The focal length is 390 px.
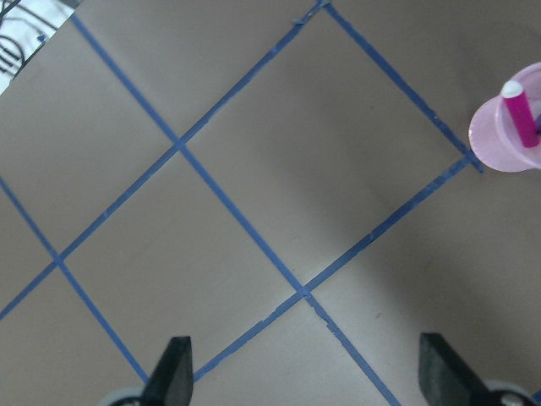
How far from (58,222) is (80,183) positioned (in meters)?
0.07

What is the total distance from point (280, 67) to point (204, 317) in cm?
32.0

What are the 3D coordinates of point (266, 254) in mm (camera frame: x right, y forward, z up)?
(-7, 474, -60)

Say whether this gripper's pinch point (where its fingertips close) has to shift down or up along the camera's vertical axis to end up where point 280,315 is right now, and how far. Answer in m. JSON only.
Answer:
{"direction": "down", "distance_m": 0.076}

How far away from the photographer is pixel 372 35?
0.44 metres

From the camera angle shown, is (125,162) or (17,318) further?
(17,318)

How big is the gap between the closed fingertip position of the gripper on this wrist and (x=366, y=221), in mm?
305

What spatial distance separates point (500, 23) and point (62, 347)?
0.67 metres

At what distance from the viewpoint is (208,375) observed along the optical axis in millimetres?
493

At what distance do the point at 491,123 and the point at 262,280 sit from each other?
29.3 centimetres

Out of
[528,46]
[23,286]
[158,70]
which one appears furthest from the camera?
[23,286]

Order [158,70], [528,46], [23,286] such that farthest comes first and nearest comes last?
1. [23,286]
2. [158,70]
3. [528,46]

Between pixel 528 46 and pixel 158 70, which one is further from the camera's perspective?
pixel 158 70

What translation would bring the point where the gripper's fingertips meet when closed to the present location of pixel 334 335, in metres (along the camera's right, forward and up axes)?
(0.059, 0.298, -0.095)

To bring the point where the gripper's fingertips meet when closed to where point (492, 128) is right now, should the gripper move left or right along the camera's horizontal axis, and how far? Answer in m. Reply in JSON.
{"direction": "right", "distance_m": 0.179}

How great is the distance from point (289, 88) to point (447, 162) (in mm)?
197

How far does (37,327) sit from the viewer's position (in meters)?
0.55

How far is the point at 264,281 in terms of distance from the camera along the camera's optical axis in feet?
1.56

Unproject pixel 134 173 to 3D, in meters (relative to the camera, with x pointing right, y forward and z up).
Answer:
(-0.179, 0.509, 0.040)

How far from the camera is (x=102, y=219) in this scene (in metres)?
0.52

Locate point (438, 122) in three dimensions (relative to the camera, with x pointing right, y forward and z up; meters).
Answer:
(0.181, 0.429, 0.090)

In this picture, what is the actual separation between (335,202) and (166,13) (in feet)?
1.04

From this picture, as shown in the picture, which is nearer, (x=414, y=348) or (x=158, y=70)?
(x=414, y=348)

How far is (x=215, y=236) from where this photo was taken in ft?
1.60

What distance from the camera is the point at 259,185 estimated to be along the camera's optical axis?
474 millimetres

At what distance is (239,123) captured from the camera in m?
0.48

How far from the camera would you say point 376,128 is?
1.453ft
